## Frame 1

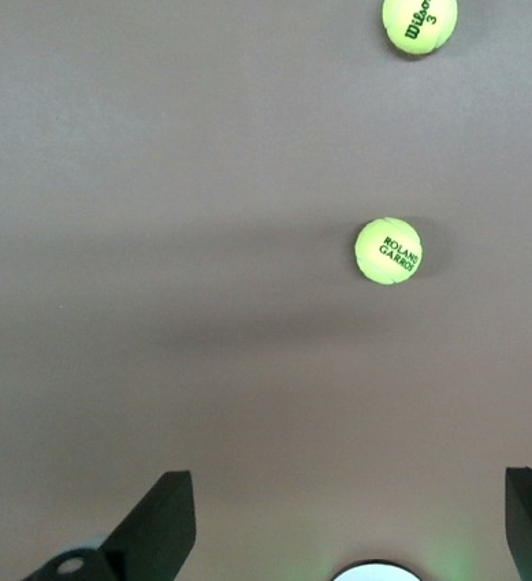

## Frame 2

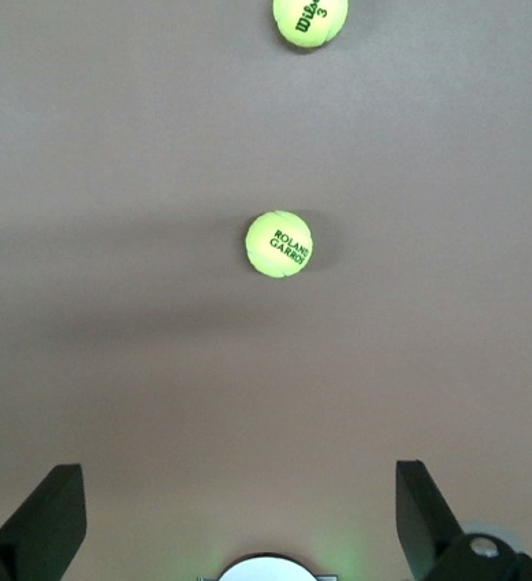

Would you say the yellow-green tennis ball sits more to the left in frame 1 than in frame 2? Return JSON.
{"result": "no"}

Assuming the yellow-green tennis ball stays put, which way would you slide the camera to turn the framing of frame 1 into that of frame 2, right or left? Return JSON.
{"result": "right"}

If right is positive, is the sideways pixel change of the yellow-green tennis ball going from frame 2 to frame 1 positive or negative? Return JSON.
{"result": "positive"}

